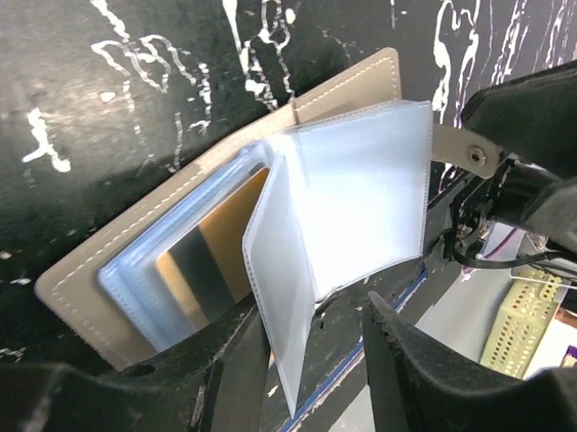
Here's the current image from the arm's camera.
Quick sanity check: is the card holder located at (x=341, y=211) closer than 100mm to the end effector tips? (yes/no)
Yes.
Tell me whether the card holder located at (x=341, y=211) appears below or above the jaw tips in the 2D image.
Above.
